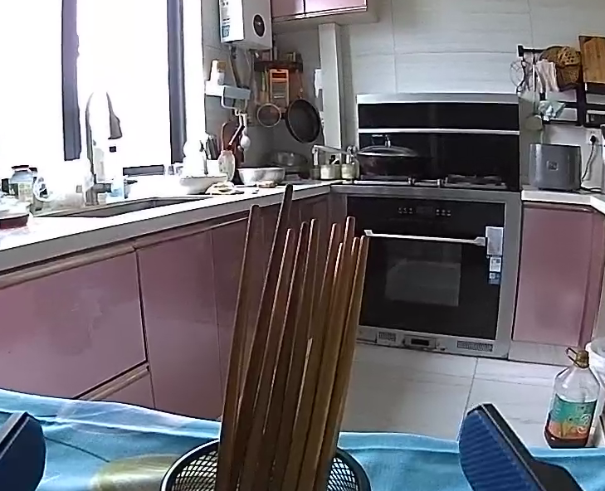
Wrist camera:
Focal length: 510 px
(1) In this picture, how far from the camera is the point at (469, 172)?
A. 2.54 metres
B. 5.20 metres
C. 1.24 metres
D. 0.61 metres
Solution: A
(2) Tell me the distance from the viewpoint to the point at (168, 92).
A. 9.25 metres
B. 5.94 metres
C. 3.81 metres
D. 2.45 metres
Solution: D
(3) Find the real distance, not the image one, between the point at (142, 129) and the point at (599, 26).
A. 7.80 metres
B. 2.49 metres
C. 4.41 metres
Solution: B
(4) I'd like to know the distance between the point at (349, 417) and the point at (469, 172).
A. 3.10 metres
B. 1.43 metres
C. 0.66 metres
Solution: B
